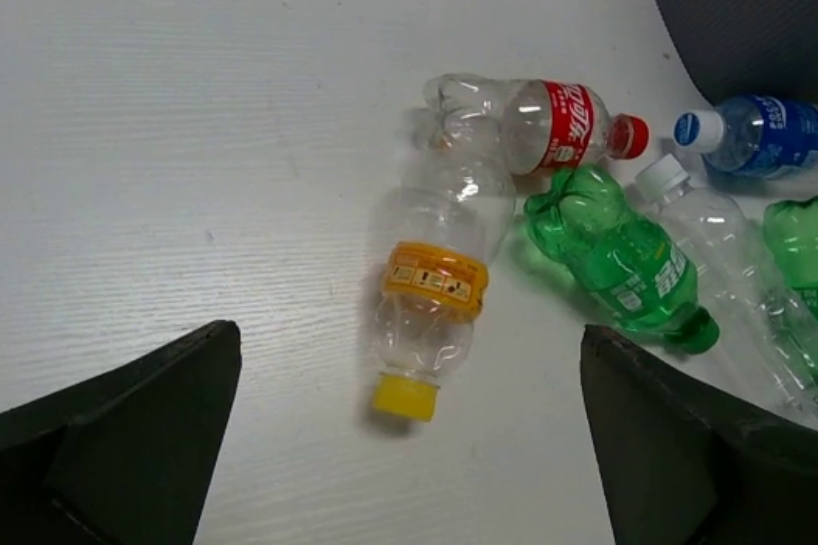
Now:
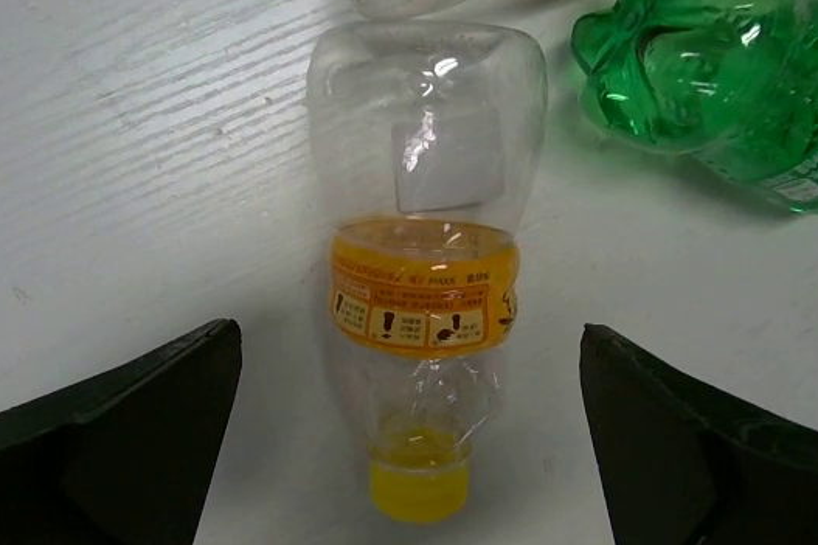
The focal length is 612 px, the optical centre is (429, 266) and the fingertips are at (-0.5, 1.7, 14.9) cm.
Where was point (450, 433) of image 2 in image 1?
[434, 358]
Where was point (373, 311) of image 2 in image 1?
[417, 270]
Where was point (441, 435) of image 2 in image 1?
[429, 360]
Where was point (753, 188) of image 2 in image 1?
[607, 303]
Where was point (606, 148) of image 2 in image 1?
[532, 273]
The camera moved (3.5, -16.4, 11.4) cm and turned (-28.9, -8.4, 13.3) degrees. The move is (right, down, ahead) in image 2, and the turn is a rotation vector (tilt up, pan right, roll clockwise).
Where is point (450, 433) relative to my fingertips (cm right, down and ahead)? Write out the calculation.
Match in image 1: (434, 358)
Lens distortion: small
Without the rotation = (434, 358) rotated by (28.9, 8.4, -13.3) degrees = (513, 25)
Shift in y = 25 - 433 = -408 px
Pixels from centre = 25 - 266 = -241 px
Depth = (focal length * move down - pixels from centre * move ahead) / shift = (612 * (-16.4) - (-241) * 11.4) / (-408) = (-10036.8 - (-2747.4)) / (-408) = -7289.4 / (-408) = 17.9 cm
Right of the camera = (x - centre x) * depth / focal length = (450 - 429) * 17.9 / 612 = 0.6 cm
Down from the camera = (y - centre y) * depth / focal length = (433 - 266) * 17.9 / 612 = 4.9 cm
From the fingertips = (right, down, depth) - fingertips = (0.6, 4.9, 17.9) - (-0.5, 1.7, 14.9) = (1.1, 3.2, 3.0) cm
Would closing now pinch that exact spot? no
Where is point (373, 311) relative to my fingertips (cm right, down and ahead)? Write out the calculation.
Match in image 1: (417, 270)
Lens distortion: small
Without the rotation = (417, 270) rotated by (28.9, 8.4, -13.3) degrees = (474, -74)
Shift in y = -74 - 311 = -385 px
Pixels from centre = -74 - 266 = -340 px
Depth = (focal length * move down - pixels from centre * move ahead) / shift = (612 * (-16.4) - (-340) * 11.4) / (-385) = (-10036.8 - (-3876)) / (-385) = -6160.8 / (-385) = 16.0 cm
Right of the camera = (x - centre x) * depth / focal length = (373 - 429) * 16.0 / 612 = -1.5 cm
Down from the camera = (y - centre y) * depth / focal length = (311 - 266) * 16.0 / 612 = 1.2 cm
From the fingertips = (right, down, depth) - fingertips = (-1.5, 1.2, 16.0) - (-0.5, 1.7, 14.9) = (-1.0, -0.5, 1.1) cm
Would closing now pinch that exact spot? maybe
